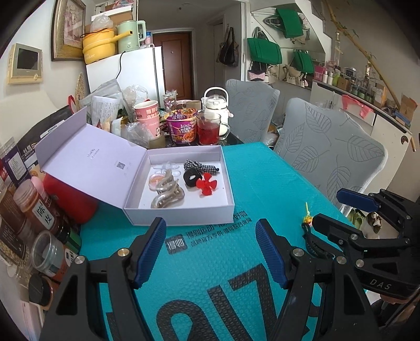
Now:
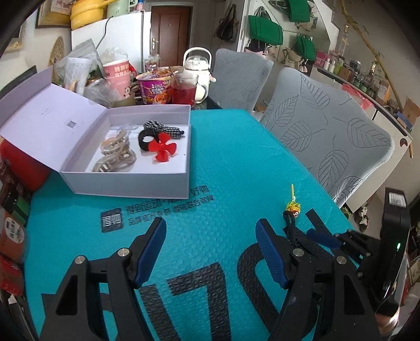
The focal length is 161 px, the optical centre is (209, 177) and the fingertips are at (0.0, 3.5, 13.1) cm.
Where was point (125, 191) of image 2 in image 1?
[182, 221]
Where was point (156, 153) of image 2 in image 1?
[201, 188]
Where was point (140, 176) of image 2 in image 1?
[195, 210]
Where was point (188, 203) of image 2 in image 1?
[234, 225]
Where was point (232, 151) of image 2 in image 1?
[259, 182]
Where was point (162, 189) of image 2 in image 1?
[213, 217]
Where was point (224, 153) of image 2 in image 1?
[252, 183]
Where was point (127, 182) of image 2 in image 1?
[184, 214]
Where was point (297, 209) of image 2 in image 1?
[311, 220]
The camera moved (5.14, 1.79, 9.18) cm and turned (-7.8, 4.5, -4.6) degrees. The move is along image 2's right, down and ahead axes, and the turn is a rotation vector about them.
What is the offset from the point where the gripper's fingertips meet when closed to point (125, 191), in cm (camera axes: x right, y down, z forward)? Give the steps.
Same point in image 1: (182, 221)
Lens distortion: too large to triangulate
Depth ≈ 22.4 cm
Right of the camera ≈ -12.9 cm
Down from the camera ≈ 2.1 cm
From the fingertips = (right, down, depth) - fingertips = (-12.9, 2.1, 22.4) - (0.0, 3.5, 13.1) = (-12.9, -1.4, 9.3) cm
Between the fingers? no
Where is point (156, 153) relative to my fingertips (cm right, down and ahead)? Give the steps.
Same point in image 1: (201, 188)
Lens distortion: too large to triangulate
Depth ≈ 30.5 cm
Right of the camera ≈ -10.5 cm
Down from the camera ≈ -4.8 cm
From the fingertips = (right, down, depth) - fingertips = (-10.5, -4.8, 30.5) - (0.0, 3.5, 13.1) = (-10.5, -8.3, 17.4) cm
Between the fingers? no
